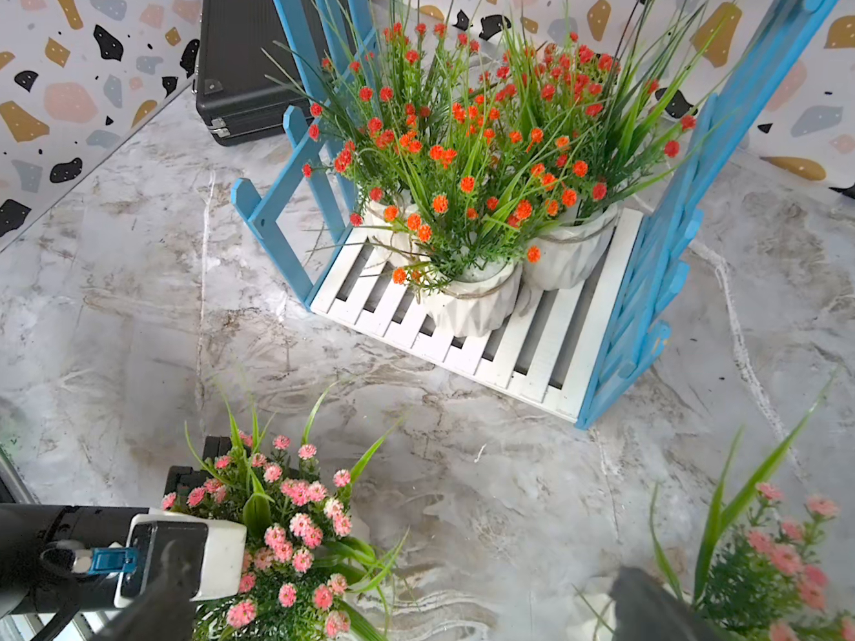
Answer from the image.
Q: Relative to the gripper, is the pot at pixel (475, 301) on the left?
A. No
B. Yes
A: A
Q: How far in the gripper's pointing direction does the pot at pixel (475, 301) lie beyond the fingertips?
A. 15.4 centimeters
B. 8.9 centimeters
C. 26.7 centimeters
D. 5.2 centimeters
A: C
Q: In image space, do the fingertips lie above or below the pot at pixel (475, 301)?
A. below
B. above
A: A
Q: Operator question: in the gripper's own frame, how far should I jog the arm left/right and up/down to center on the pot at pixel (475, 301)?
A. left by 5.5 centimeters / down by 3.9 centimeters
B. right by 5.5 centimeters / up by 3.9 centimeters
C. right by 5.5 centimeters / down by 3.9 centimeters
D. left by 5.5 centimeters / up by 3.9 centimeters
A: C
